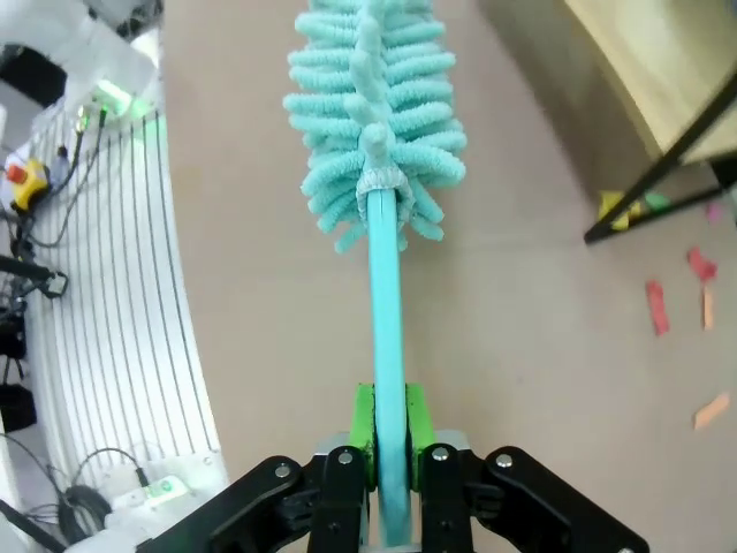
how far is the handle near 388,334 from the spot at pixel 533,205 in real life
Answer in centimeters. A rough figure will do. 30 cm.
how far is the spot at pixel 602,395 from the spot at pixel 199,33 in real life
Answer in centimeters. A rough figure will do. 66 cm.
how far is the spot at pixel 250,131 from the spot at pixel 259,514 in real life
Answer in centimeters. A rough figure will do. 42 cm.
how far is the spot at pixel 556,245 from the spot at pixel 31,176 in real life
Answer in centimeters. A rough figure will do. 91 cm.
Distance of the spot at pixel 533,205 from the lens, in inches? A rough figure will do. 14 in.
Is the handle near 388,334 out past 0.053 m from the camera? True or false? True.
